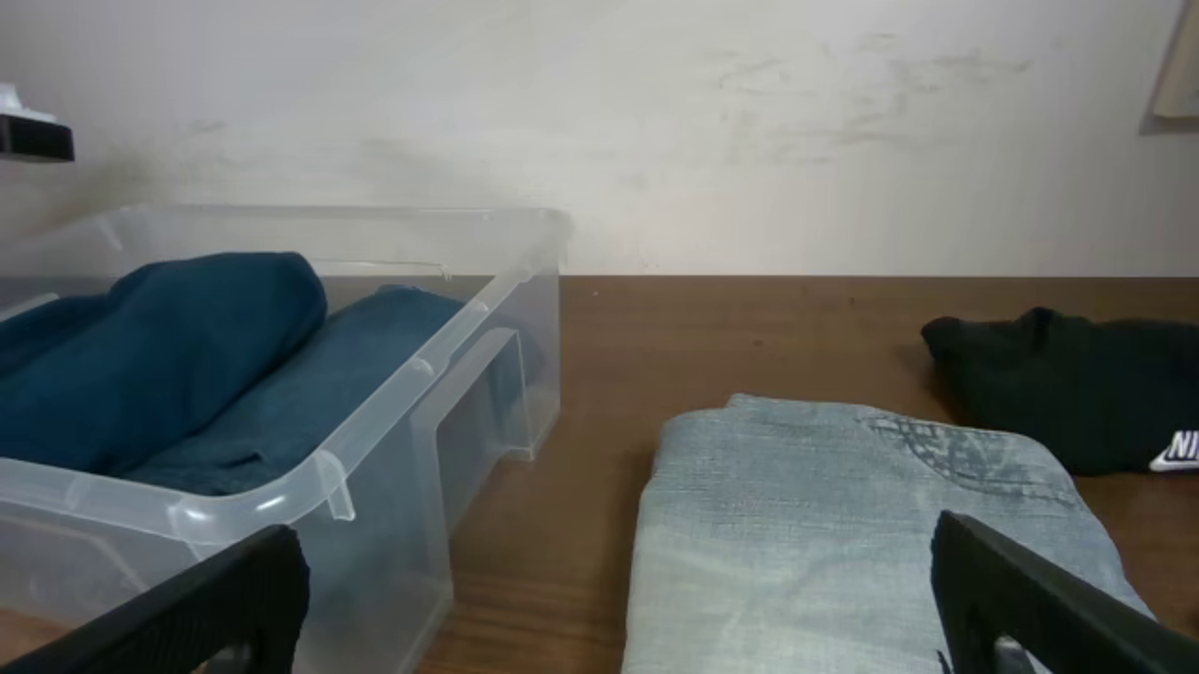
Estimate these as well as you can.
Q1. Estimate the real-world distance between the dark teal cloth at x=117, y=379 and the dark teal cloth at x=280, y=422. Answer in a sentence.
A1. As the crow flies, the dark teal cloth at x=117, y=379 to the dark teal cloth at x=280, y=422 is 9.8 centimeters.

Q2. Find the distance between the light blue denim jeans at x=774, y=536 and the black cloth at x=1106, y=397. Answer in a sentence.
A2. The actual distance between the light blue denim jeans at x=774, y=536 and the black cloth at x=1106, y=397 is close to 24.4 centimeters.

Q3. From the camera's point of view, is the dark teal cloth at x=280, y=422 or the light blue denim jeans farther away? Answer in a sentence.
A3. Of the light blue denim jeans and the dark teal cloth at x=280, y=422, the more remote from the camera is the dark teal cloth.

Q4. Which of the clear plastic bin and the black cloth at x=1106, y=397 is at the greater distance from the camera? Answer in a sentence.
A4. In this photo, of the clear plastic bin and the black cloth at x=1106, y=397, the more distant one is the black cloth.

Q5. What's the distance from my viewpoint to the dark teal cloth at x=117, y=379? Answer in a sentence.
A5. The dark teal cloth at x=117, y=379 lies at roughly 33.7 centimeters from the camera.

